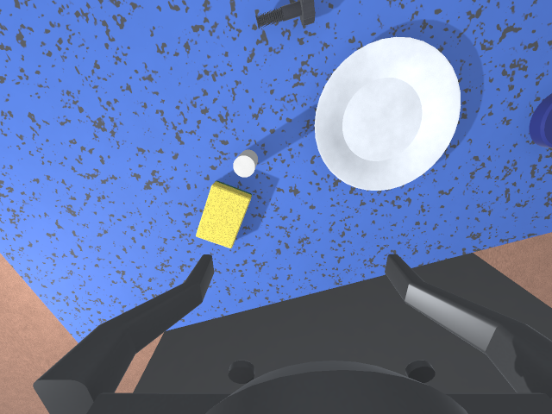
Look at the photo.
Question: For the sponge at (223, 214) and point (345, 82), whose distance to the camera is larger? Reply in plain English.
Answer: For the sponge at (223, 214) versus point (345, 82), the deeper object is the sponge at (223, 214).

Question: Estimate the real-world distance between the plate at (387, 113) and the sponge at (223, 214). Reply in plain English.
Answer: The estimated distance from the sponge at (223, 214) to the plate at (387, 113) is 30.7 centimeters.

Question: How much is the distance from point (409, 177) to the bolt at (288, 13)? Reply in plain English.
Answer: Straight-line distance, point (409, 177) to the bolt at (288, 13): 29.6 centimeters.

Question: Which of point (88, 350) and the bolt at (288, 13) is at the greater distance from the camera? Reply in plain English.
Answer: Between point (88, 350) and the bolt at (288, 13), the object deeper in the scene is the bolt at (288, 13).

Question: Which is closer to where the photo was taken from, point (315, 323) or the plate at (387, 113)? Reply in plain English.
Answer: Weighing point (315, 323) against the plate at (387, 113) for camera distance, the nearer is the plate at (387, 113).

Question: Tell me the distance between the camera and the cylinder at (245, 163). Reply in plain English.
Answer: Relative to the camera, the cylinder at (245, 163) sits at a depth of 33.9 centimeters.

Question: Estimate the camera's range to point (191, 217). Reply in plain English.
Answer: The estimated depth of point (191, 217) from the camera is 43.6 centimeters.

